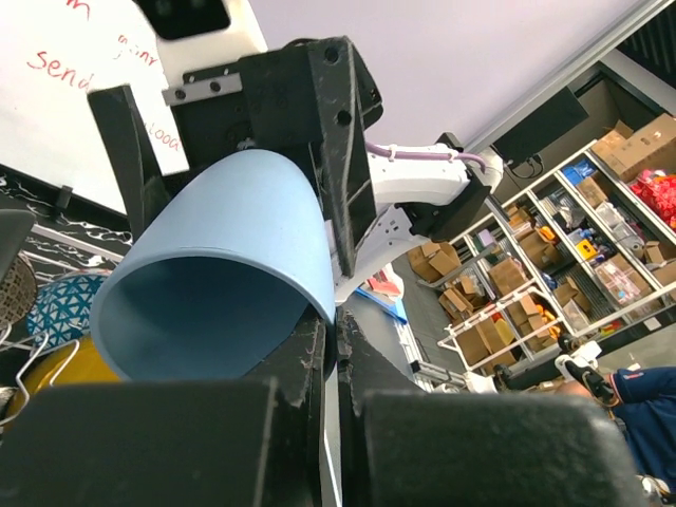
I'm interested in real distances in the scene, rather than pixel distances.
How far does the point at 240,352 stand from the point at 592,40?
0.962 m

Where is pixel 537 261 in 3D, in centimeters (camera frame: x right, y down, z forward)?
(196.3, 4.1, 407.1)

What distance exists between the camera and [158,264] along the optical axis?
15.8 cm

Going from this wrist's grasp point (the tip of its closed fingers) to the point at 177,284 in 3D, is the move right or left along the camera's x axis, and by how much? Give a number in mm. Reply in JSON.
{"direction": "left", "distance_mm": 63}

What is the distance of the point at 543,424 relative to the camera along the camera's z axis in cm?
3.2

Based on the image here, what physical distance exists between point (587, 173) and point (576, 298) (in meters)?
1.300

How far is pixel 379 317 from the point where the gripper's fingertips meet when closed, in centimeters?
95.5

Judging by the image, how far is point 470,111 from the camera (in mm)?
880

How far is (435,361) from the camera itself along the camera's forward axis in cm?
316.1

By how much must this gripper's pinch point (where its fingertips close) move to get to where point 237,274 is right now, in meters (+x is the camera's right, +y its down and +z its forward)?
(-0.045, -0.012, 0.038)

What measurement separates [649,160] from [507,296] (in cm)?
182.8

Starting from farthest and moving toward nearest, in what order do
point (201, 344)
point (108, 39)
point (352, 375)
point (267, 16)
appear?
point (267, 16) → point (108, 39) → point (201, 344) → point (352, 375)

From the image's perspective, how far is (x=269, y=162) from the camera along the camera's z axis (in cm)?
17.7

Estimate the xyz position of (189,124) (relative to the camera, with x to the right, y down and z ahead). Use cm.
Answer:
(-8.7, -7.7, 23.8)

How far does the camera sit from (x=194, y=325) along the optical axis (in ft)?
0.529

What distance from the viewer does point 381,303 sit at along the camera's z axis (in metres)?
1.140

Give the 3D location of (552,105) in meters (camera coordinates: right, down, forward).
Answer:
(0.512, -0.365, 0.978)

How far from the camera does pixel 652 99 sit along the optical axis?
4.155 meters

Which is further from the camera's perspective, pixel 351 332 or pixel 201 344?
pixel 201 344

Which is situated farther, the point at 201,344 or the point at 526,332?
the point at 526,332

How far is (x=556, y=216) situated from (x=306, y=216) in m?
4.613

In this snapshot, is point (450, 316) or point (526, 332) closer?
point (526, 332)

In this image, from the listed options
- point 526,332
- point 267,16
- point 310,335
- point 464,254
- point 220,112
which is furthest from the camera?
point 464,254

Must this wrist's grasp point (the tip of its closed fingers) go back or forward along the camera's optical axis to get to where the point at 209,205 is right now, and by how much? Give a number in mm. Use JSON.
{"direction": "back", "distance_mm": 18}

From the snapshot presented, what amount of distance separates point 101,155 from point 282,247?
0.596 m

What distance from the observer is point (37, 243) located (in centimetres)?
52.4

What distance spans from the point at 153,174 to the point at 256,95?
2.74 inches
